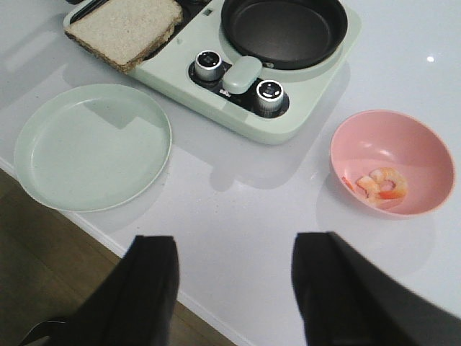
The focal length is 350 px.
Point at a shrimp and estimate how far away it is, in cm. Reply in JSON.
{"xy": [383, 174], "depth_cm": 42.4}
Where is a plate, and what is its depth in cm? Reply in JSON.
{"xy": [94, 147], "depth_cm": 44.5}
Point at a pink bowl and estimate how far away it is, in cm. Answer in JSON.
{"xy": [373, 140], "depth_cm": 43.7}
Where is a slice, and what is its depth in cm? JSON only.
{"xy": [124, 30], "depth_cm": 45.6}
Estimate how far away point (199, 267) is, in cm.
38.3
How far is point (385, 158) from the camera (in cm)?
44.0
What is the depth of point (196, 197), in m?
0.422
